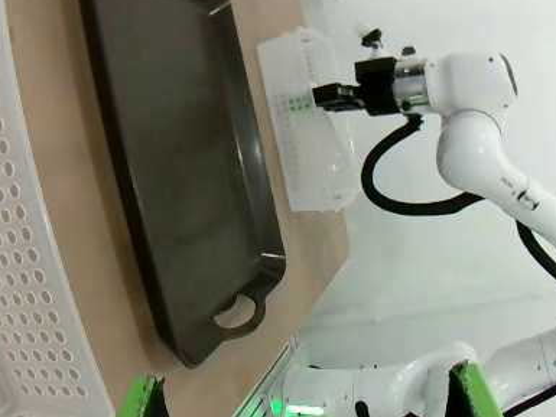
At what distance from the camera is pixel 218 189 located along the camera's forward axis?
0.597 meters

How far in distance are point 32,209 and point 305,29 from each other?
59.9 cm

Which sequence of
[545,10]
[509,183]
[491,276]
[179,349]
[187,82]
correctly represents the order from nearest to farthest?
[179,349], [187,82], [509,183], [545,10], [491,276]

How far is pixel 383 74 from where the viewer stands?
2.498ft

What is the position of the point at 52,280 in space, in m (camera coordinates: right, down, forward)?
(-0.121, 0.038, 0.261)

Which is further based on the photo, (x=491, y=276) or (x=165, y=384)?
(x=491, y=276)

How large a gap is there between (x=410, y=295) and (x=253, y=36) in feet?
4.277

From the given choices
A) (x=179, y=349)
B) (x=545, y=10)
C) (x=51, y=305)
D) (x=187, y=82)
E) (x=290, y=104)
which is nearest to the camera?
(x=51, y=305)

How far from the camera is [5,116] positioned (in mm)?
245

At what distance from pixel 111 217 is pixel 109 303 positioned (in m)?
0.072

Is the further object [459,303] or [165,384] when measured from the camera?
[459,303]

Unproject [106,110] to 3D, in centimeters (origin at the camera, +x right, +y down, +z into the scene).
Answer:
(-14.4, -8.3, 41.8)

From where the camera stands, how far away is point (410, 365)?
100.3cm

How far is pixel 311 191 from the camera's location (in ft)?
2.665

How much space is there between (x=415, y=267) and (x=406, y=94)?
3.748 feet

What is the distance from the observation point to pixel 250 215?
66.4 centimetres

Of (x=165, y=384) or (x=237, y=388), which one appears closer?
(x=165, y=384)

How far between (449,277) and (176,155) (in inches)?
57.57

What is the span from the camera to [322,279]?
2.977ft

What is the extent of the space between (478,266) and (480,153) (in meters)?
1.182

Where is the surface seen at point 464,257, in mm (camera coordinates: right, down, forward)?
(644, 167, 1729)

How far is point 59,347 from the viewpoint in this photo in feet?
0.887

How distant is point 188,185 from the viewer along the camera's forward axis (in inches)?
21.09
